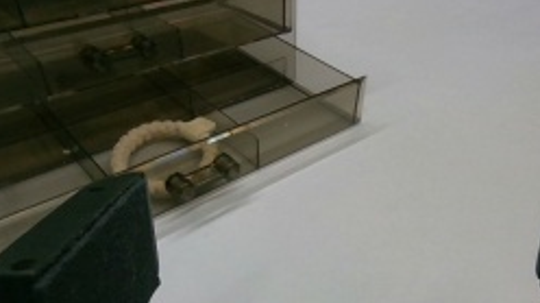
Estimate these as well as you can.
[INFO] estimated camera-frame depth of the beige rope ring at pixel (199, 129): 10.5 inches
